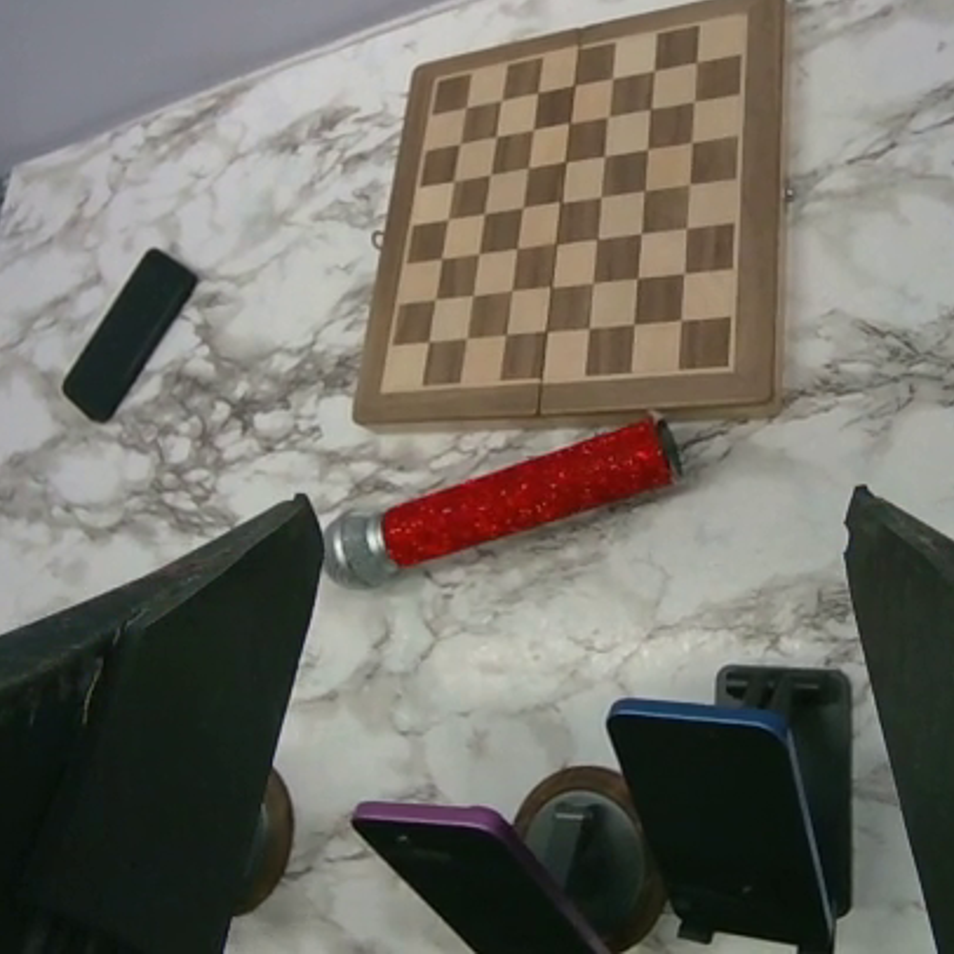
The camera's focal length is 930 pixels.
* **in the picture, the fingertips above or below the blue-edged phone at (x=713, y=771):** Above
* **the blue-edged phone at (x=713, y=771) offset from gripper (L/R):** Right 4.2 cm
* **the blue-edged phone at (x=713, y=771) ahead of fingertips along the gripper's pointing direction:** 3.4 cm
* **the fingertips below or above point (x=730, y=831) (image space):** Above
